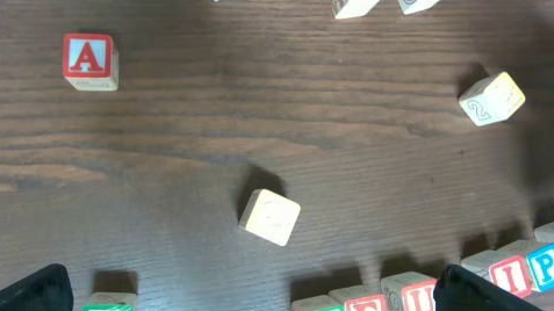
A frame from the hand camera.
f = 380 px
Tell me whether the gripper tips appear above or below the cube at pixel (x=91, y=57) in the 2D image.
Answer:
Below.
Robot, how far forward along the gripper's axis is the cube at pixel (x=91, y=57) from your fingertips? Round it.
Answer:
7 inches.
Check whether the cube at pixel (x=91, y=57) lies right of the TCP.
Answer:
No.
